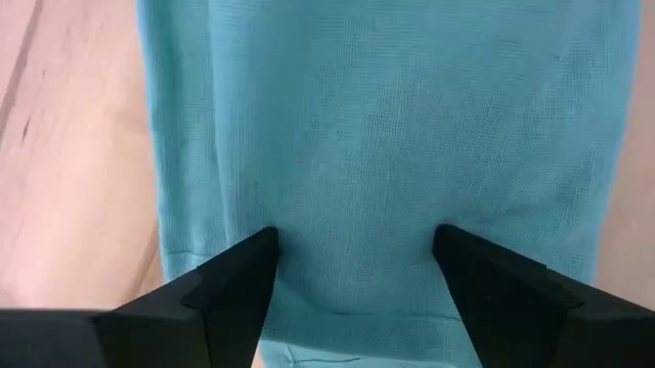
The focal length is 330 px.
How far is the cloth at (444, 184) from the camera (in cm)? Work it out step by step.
Physical size: about 15.1 cm
Edges: (158, 184), (610, 184)
Size in the image = 610 - 158 = 452 px
Depth = focal length * physical size / size in the image = 330 * 15.1 / 452 = 11.0 cm
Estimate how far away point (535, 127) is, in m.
0.10
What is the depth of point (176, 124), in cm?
12.0
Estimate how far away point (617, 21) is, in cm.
9.4
